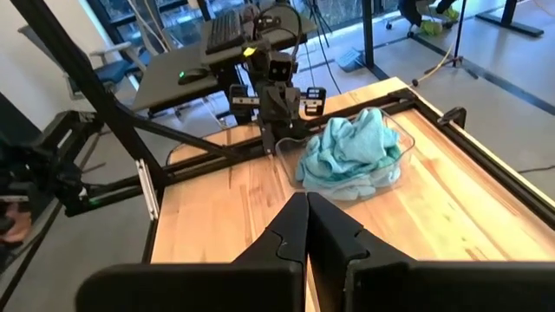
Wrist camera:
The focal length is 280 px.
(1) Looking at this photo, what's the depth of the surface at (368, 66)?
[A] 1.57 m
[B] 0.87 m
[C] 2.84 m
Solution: C
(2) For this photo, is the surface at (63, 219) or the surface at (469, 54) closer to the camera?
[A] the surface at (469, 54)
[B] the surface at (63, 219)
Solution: B
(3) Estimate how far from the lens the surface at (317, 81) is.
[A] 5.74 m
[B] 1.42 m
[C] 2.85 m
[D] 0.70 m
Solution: C
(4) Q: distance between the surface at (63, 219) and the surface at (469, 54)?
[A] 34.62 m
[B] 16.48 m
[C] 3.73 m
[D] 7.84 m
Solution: C
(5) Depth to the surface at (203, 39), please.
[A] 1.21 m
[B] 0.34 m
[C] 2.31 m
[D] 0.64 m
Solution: A
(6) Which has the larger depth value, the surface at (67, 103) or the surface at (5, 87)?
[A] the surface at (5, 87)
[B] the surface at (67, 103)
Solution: B
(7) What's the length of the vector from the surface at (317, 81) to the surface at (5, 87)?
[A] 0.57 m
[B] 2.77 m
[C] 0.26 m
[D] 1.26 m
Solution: B
